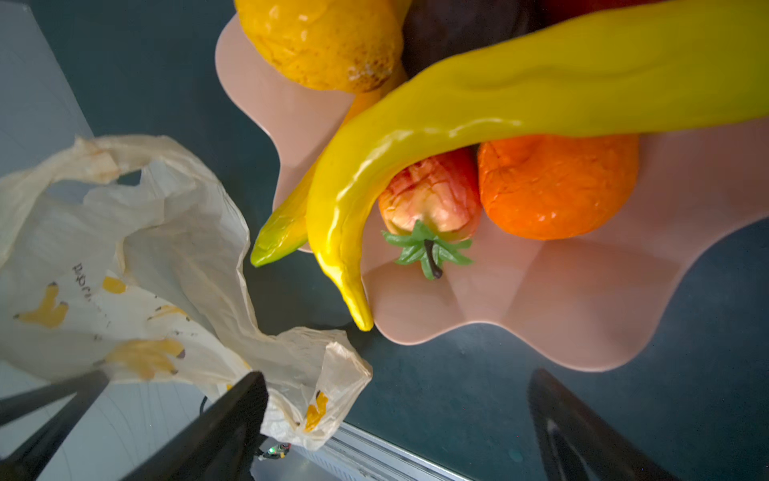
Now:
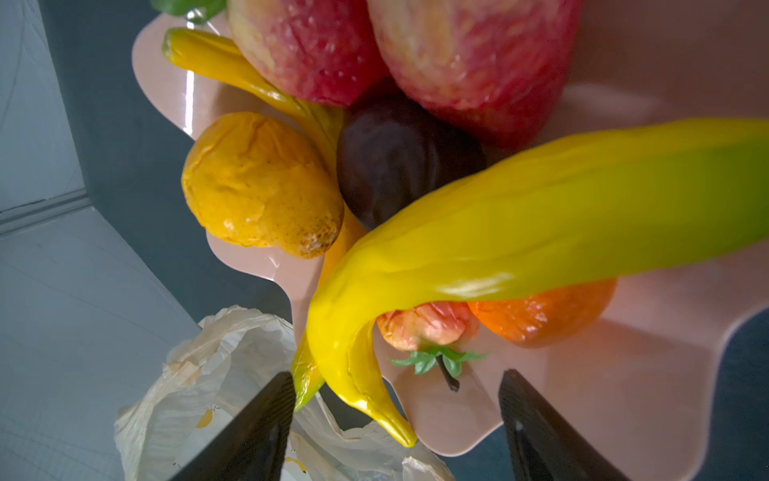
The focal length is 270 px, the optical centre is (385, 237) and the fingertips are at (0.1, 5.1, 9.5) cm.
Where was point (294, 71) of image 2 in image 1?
out of view
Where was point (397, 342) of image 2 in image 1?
[398, 217]
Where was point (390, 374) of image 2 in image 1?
[366, 263]
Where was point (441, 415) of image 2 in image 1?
[409, 304]
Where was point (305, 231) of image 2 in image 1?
[365, 49]
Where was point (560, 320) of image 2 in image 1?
[577, 212]
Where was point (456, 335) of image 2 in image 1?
[460, 223]
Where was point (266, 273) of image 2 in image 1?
[264, 122]
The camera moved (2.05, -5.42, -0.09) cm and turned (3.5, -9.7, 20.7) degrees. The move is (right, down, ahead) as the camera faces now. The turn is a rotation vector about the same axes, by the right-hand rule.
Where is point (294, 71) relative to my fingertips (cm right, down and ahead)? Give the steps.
Same point in image 1: out of view, so can't triangulate
Depth by eye ≈ 8.2 cm
Right of the camera ≈ -2.8 cm
Down from the camera ≈ -4.7 cm
From the fingertips = (right, down, depth) - fingertips = (-2.8, -4.7, 8.2) - (0.1, 5.1, 9.5) = (-2.9, -9.8, -1.3) cm
Would closing now pinch that exact spot? no
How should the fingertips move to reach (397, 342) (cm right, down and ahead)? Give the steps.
Same point in image 1: (398, 217)
Lens distortion: small
Corrected for the turn = (398, 217) rotated by (-3.5, 9.7, -20.7) degrees = (438, 221)
Disparity in y = 221 - 342 = -121 px
Pixels from centre = 221 - 237 = -16 px
Depth = (focal length · move down - pixels from centre · move ahead) / disparity = (270 · (-5.42) - (-16) · (-0.09)) / (-121) = (-1463.4 - 1.44) / (-121) = -1464.84 / (-121) = 12.1 cm
Right of the camera ≈ 0.5 cm
Down from the camera ≈ 4.4 cm
From the fingertips = (right, down, depth) - fingertips = (0.5, 4.4, 12.1) - (0.1, 5.1, 9.5) = (0.4, -0.7, 2.6) cm
Would closing now pinch that exact spot? no
